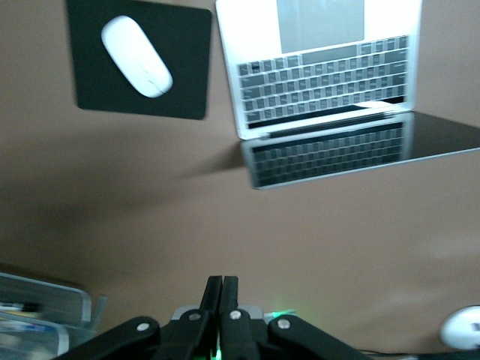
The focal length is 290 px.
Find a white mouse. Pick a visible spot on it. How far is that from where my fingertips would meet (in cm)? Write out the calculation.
Where the fingertips would meet: at (224, 293), depth ≈ 16.4 cm
White mouse: at (127, 44), depth ≈ 41.3 cm
Forward = object depth - fingertip depth = 41.3 - 16.4 = 24.9 cm
Right of the fingertips ≈ -15.4 cm
Down from the fingertips ≈ -26.1 cm
Distance = sqrt(forward^2 + right^2 + down^2) = sqrt(24.9^2 + (-15.4)^2 + (-26.1)^2) = 39.2 cm
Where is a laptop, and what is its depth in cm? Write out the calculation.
Location: (322, 70)
Edges: (231, 94), (415, 94)
Apparent size = 415 - 231 = 184 px
True size ≈ 30.8 cm
Distance = focal length * true size / apparent size = 290 * 30.8 / 184 = 48.5 cm
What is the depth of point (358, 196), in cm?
56.0
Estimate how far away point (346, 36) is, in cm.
44.0
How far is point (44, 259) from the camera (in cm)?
56.2
